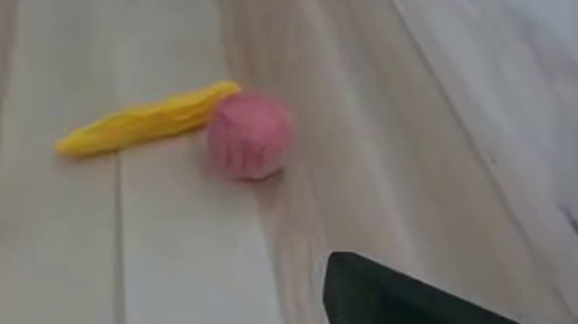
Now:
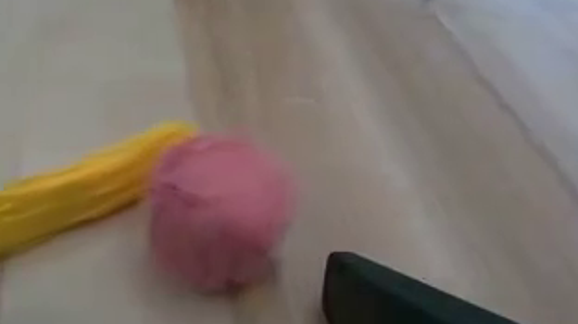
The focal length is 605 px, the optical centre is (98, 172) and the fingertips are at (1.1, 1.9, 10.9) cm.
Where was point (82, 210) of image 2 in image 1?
[168, 128]
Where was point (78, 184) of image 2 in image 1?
[166, 113]
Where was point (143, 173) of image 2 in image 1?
[207, 110]
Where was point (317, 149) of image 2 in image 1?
[306, 93]
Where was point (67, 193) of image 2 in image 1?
[159, 117]
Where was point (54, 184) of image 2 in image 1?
[151, 111]
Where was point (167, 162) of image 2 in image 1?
[222, 101]
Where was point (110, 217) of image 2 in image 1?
[183, 134]
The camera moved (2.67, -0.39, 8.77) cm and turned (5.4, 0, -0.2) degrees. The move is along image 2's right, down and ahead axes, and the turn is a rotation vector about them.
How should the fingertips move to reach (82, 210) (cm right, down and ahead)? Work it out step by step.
Same point in image 1: (168, 128)
Lens distortion: small
With the camera's turn undone = (168, 128) rotated by (-5.4, 0, 0.2) degrees = (168, 185)
Parallax in x = 168 - 82 = 86 px
Pixels from centre = 168 - 98 = 70 px
Depth = (focal length * move right - pixels from centre * move ahead) / parallax = (605 * 2.67 - 70 * 8.77) / 86 = (1615.35 - 613.9) / 86 = 1001.45 / 86 = 11.6 cm
Right of the camera = (x - centre x) * depth / focal length = (82 - 98) * 11.6 / 605 = -0.3 cm
Down from the camera = (y - centre y) * depth / focal length = (210 - 172) * 11.6 / 605 = 0.7 cm
From the fingertips = (right, down, depth) - fingertips = (-0.3, 0.7, 11.6) - (1.1, 1.9, 10.9) = (-1.4, -1.2, 0.7) cm
Would the fingertips close on that exact spot? maybe
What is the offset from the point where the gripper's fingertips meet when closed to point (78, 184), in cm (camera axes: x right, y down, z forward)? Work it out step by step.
Same point in image 1: (166, 113)
Lens distortion: small
With the camera's turn undone = (166, 113) rotated by (-5.4, 0, 0.2) degrees = (166, 170)
Parallax in x = 166 - 78 = 88 px
Pixels from centre = 166 - 98 = 68 px
Depth = (focal length * move right - pixels from centre * move ahead) / parallax = (605 * 2.67 - 68 * 8.77) / 88 = (1615.35 - 596.36) / 88 = 1018.99 / 88 = 11.6 cm
Right of the camera = (x - centre x) * depth / focal length = (78 - 98) * 11.6 / 605 = -0.4 cm
Down from the camera = (y - centre y) * depth / focal length = (184 - 172) * 11.6 / 605 = 0.2 cm
From the fingertips = (right, down, depth) - fingertips = (-0.4, 0.2, 11.6) - (1.1, 1.9, 10.9) = (-1.5, -1.7, 0.7) cm
Would the fingertips close on that exact spot? maybe
